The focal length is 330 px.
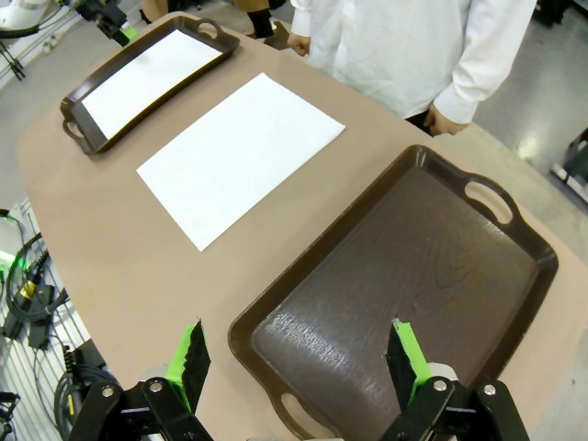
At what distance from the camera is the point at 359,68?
0.592 metres

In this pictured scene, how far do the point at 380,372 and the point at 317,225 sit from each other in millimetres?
210

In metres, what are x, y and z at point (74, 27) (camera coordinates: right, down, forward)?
(-2.660, -2.459, 2.777)

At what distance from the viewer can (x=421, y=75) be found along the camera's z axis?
0.555 metres

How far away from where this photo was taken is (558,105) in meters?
1.648

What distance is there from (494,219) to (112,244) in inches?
22.96

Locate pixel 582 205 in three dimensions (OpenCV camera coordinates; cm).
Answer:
(161.4, -14.8, 135.5)

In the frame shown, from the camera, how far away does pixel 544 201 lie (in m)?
1.377

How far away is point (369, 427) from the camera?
33.7 cm

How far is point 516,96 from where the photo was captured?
5.490 ft

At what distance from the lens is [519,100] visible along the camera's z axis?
165.8 cm

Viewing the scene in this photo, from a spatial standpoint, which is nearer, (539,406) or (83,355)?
(539,406)

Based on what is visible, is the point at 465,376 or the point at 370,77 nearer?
the point at 465,376

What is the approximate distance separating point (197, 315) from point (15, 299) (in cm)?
56.4

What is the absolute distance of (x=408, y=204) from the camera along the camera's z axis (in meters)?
0.446

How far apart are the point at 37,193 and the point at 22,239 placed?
225mm

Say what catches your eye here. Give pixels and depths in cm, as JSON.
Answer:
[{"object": "loose sheet", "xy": [241, 153], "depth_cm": 51.3}]
